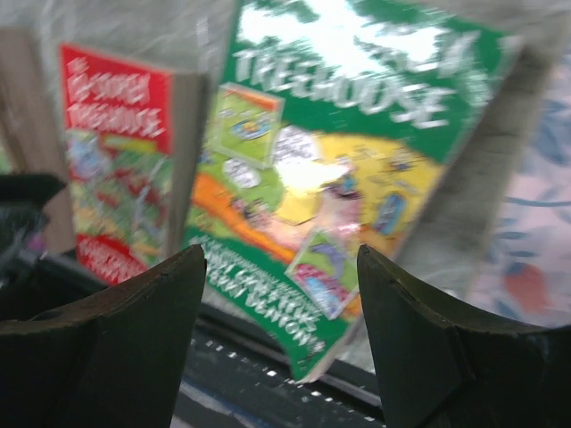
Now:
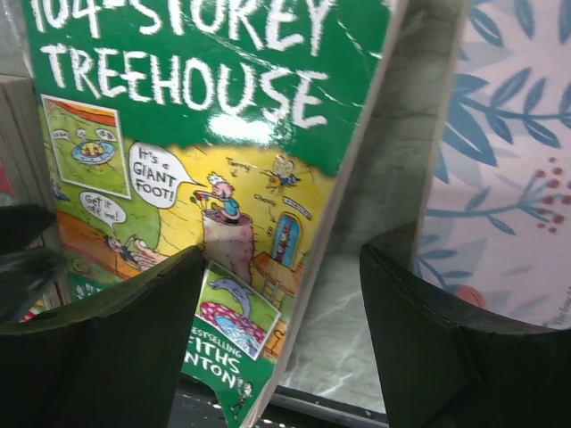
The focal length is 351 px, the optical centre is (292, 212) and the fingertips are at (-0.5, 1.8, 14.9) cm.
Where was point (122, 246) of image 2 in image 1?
[243, 207]
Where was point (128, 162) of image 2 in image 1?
[274, 140]
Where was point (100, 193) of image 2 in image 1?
[241, 162]
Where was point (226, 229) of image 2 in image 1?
[338, 202]
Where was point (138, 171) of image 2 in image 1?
[278, 148]
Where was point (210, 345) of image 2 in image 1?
[291, 304]
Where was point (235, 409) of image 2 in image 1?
[303, 362]
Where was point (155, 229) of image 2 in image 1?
[278, 196]
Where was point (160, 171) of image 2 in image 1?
[297, 150]
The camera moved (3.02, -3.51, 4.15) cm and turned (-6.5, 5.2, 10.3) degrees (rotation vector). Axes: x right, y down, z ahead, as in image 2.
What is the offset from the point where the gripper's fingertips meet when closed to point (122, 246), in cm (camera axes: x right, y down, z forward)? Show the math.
In image 1: (243, 207)
Lens distortion: small
Without the rotation = (243, 207) rotated by (6.5, -5.2, -10.3) degrees = (206, 179)
Shift in x = 206 - 122 = 84 px
Pixels from centre = 206 - 292 = -86 px
Depth = (focal length * move right - pixels from centre * move ahead) / shift = (351 * 3.02 - (-86) * 4.15) / 84 = (1060.02 - (-356.9)) / 84 = 1416.92 / 84 = 16.9 cm
Right of the camera = (x - centre x) * depth / focal length = (122 - 292) * 16.9 / 351 = -8.2 cm
Down from the camera = (y - centre y) * depth / focal length = (246 - 212) * 16.9 / 351 = 1.6 cm
Offset = (right, down, depth) - fingertips = (-8.2, 1.6, 16.9) - (-0.5, 1.8, 14.9) = (-7.7, -0.2, 2.0) cm
Is that point where the fingertips would close? no
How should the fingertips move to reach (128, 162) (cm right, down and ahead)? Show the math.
In image 1: (274, 140)
Lens distortion: small
Without the rotation = (274, 140) rotated by (6.5, -5.2, -10.3) degrees = (224, 104)
Shift in x = 224 - 128 = 96 px
Pixels from centre = 224 - 292 = -68 px
Depth = (focal length * move right - pixels from centre * move ahead) / shift = (351 * 3.02 - (-68) * 4.15) / 96 = (1060.02 - (-282.2)) / 96 = 1342.22 / 96 = 14.0 cm
Right of the camera = (x - centre x) * depth / focal length = (128 - 292) * 14.0 / 351 = -6.5 cm
Down from the camera = (y - centre y) * depth / focal length = (162 - 212) * 14.0 / 351 = -2.0 cm
Offset = (right, down, depth) - fingertips = (-6.5, -2.0, 14.0) - (-0.5, 1.8, 14.9) = (-6.0, -3.8, -0.9) cm
Is that point where the fingertips would close? no
